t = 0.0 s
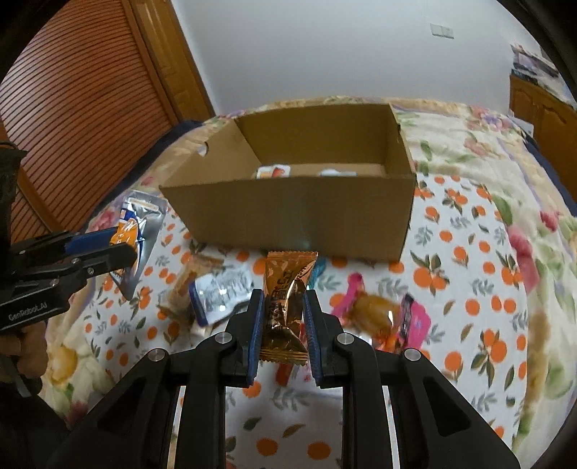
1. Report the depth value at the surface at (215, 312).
about 9.5 inches
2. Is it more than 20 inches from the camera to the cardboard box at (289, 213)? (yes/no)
no
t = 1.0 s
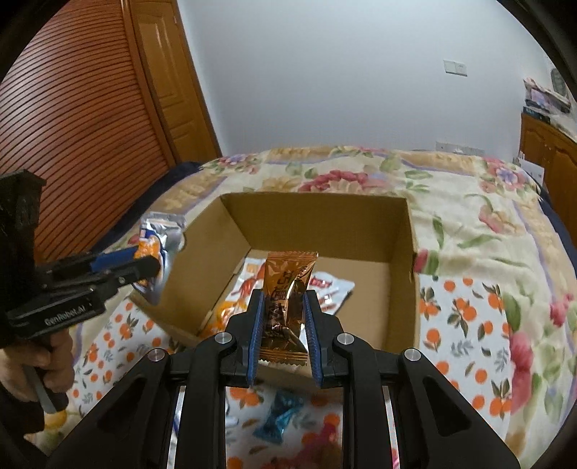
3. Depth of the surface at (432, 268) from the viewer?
about 12.9 inches
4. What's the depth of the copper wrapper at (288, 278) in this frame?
about 4.9 inches
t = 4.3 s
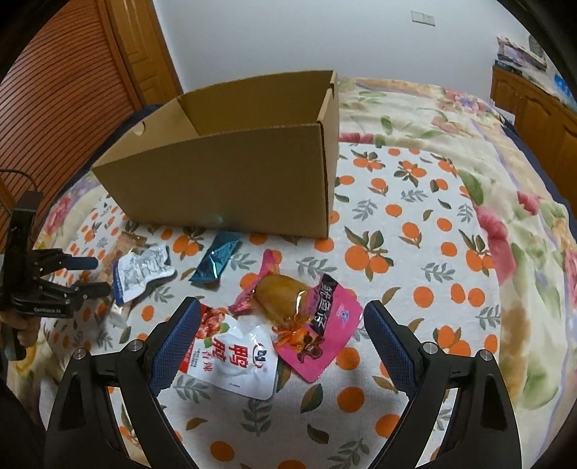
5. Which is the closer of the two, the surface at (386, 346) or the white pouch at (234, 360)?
the surface at (386, 346)
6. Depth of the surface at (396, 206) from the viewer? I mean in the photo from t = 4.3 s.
about 9.3 inches
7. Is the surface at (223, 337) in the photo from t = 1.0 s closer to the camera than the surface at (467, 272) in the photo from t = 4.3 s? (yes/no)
yes
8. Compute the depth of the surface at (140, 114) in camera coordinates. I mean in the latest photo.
about 26.6 inches
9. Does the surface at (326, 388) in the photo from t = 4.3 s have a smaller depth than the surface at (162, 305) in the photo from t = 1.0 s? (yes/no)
yes
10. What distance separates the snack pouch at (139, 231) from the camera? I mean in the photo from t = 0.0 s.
about 5.7 inches
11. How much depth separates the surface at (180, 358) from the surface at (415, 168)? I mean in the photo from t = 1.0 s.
about 21.7 inches
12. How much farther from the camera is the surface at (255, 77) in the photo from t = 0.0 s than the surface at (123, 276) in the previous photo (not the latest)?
51.4 inches
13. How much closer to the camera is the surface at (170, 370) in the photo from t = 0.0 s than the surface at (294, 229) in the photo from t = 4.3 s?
6.3 inches
